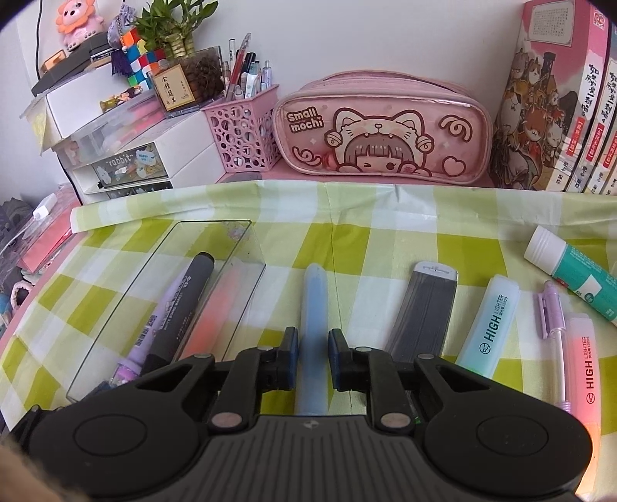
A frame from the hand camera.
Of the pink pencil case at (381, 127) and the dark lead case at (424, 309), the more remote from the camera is the pink pencil case.
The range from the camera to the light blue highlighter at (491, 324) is 141 millimeters.
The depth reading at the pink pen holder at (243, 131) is 310 millimeters.
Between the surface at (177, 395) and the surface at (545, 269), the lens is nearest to the surface at (177, 395).
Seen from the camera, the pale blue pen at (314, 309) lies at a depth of 161 millimeters.
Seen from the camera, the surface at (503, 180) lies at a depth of 235 millimeters.
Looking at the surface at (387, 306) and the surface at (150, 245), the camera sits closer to the surface at (387, 306).
